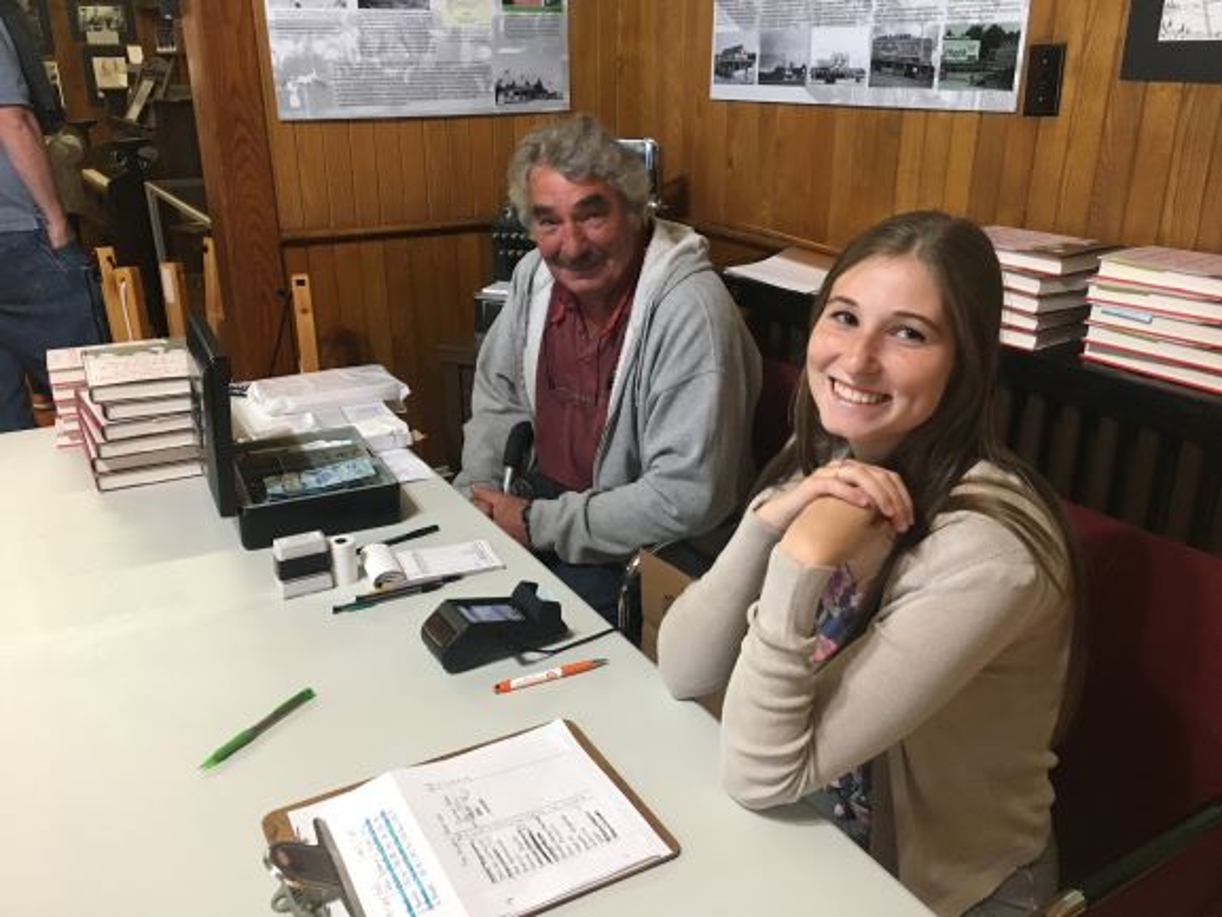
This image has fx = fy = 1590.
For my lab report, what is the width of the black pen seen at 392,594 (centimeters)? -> 1.0 cm
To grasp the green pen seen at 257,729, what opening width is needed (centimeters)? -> 1.1 cm
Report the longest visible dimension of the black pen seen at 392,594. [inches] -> 5.7 in
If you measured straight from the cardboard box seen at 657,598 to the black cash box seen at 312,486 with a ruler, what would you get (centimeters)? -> 44.8 cm
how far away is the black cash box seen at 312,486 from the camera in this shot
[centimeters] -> 190.5 cm
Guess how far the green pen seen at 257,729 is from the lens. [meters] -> 1.518 m
